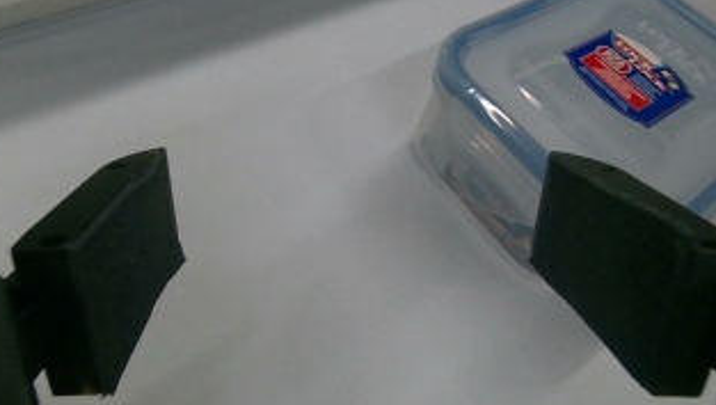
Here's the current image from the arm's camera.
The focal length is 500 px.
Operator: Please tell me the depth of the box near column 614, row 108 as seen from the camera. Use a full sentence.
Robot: Looking through the camera, the box near column 614, row 108 is about 16.1cm away.
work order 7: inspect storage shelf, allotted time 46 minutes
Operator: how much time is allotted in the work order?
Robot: 46 minutes
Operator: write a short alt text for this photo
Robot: a robot gripper's two black fingers over a pale surface with a clear lidded container at the upper right.
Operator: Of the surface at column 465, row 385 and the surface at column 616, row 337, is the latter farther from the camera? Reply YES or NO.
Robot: NO.
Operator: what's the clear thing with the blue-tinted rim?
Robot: it's a see-through plastic food container with a lid.
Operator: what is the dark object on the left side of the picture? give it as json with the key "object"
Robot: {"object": "black gripper finger"}
